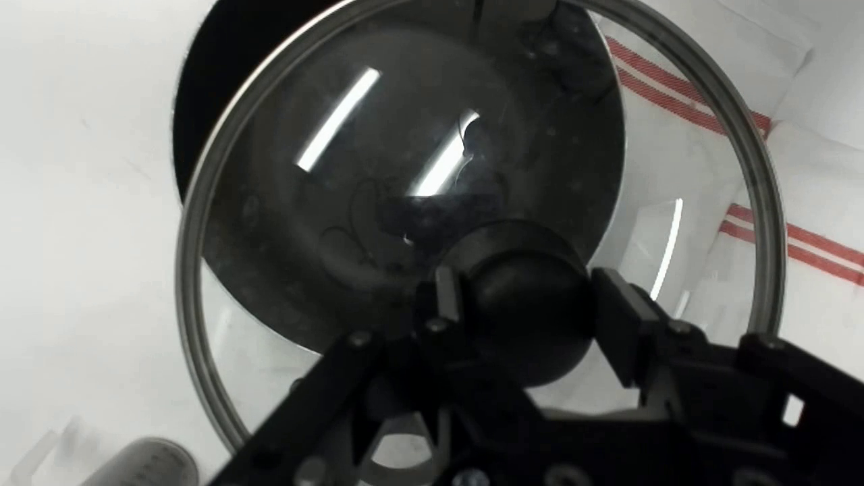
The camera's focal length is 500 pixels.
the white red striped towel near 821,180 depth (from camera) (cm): 38.8
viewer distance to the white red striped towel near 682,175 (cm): 38.1
